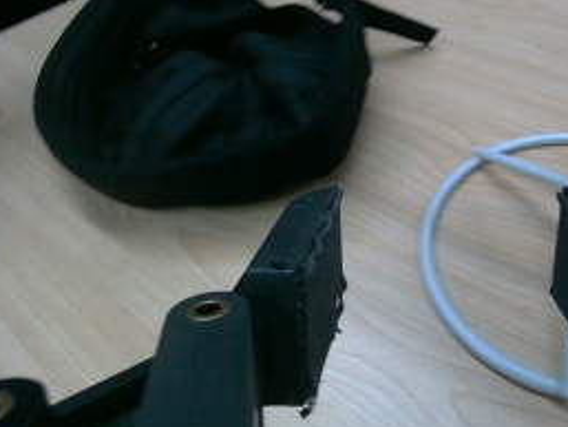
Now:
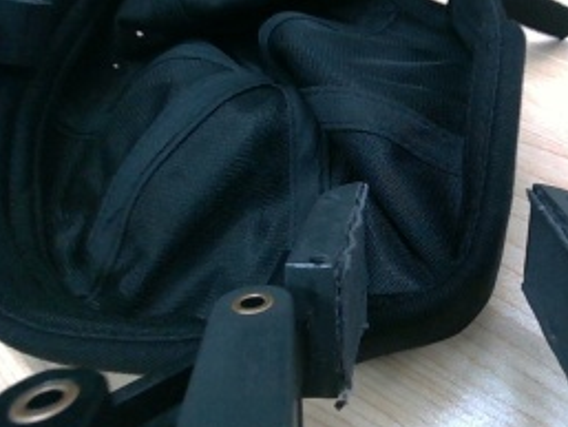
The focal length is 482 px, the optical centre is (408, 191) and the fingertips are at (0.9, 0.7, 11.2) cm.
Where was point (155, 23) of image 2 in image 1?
[165, 37]
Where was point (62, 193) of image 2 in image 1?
[107, 131]
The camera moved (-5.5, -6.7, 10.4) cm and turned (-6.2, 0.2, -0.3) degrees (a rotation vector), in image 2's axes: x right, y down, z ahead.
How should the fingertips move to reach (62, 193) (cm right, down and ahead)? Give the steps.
In image 1: (107, 131)
Lens distortion: small
Corrected for the turn = (107, 131) rotated by (6.2, -0.2, 0.3) degrees = (99, 75)
Disparity in y = 75 − 193 = -118 px
Pixels from centre = 75 − 191 = -116 px
Depth = (focal length × move down − pixels from centre × move ahead) ÷ disparity = (482 × (-6.7) − (-116) × 10.4) ÷ (-118) = (-3229.4 − (-1206.4)) ÷ (-118) = -2023 ÷ (-118) = 17.1 cm
Right of the camera = (x − centre x) × depth ÷ focal length = (62 − 408) × 17.1 ÷ 482 = -12.3 cm
Down from the camera = (y − centre y) × depth ÷ focal length = (193 − 191) × 17.1 ÷ 482 = 0.1 cm
From the fingertips = (right, down, depth) − fingertips = (-12.3, 0.1, 17.1) − (0.9, 0.7, 11.2) = (-13.2, -0.6, 5.9) cm
Between the fingers? no
